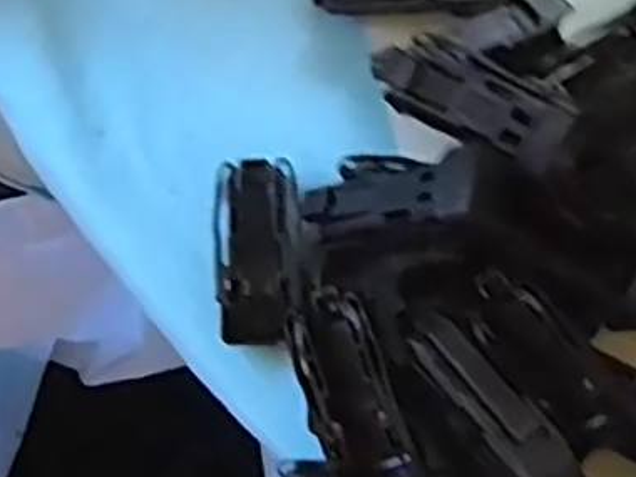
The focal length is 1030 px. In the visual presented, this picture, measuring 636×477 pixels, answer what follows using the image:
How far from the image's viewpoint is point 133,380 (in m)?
0.68

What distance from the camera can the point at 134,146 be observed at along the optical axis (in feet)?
0.90

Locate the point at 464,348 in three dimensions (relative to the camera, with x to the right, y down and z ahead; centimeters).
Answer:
(3.1, 2.5, 24.6)

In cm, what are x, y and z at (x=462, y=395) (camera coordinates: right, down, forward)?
(3.1, 3.5, 24.4)

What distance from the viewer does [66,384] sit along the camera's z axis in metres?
0.66

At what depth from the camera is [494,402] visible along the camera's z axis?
0.24 meters

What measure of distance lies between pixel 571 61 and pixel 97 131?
125 mm

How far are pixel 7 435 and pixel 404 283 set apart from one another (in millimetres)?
396

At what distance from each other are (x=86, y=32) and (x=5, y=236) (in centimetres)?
17.9

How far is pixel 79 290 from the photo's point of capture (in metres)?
0.48

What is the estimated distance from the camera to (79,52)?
27.0 cm

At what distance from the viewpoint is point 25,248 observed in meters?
0.44

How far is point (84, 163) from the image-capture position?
273mm

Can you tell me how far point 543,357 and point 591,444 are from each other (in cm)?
2.3

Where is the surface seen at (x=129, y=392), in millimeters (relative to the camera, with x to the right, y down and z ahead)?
(-126, 103, 679)

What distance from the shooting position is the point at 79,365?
25.99 inches
